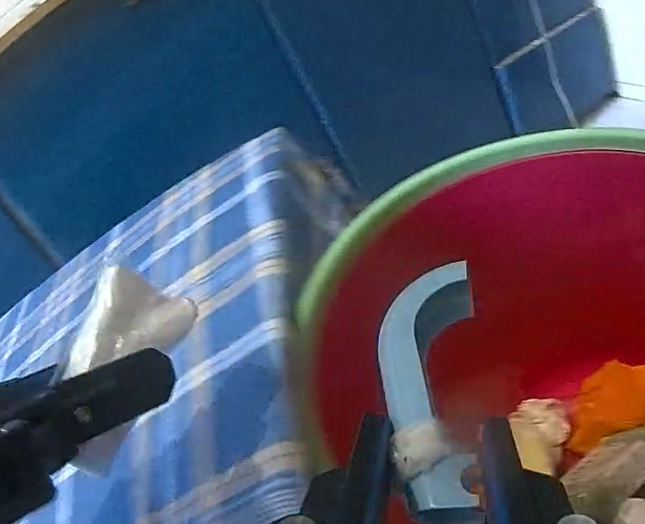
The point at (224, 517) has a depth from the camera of 6.6 in.
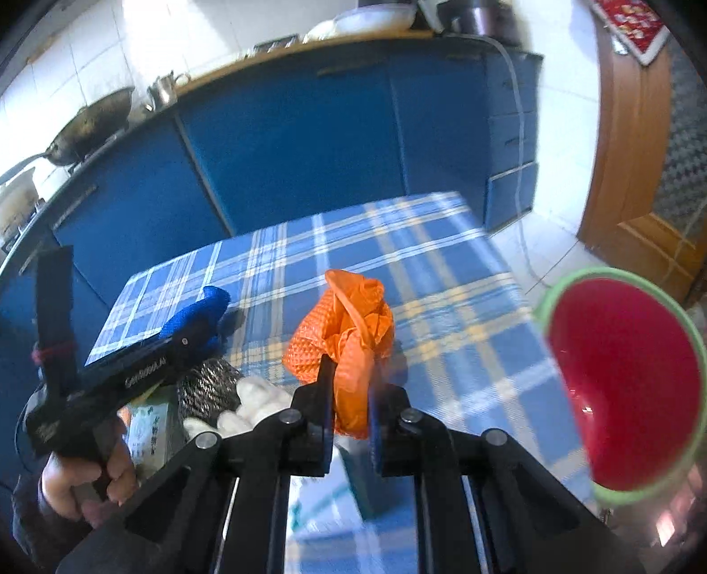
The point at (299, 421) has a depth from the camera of 2.9 in.
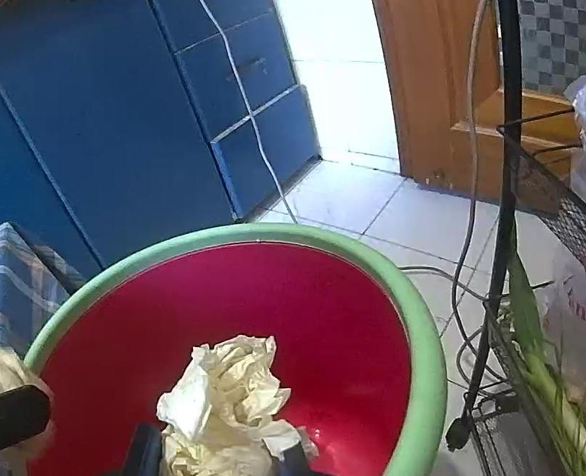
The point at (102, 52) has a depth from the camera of 30.0 in.
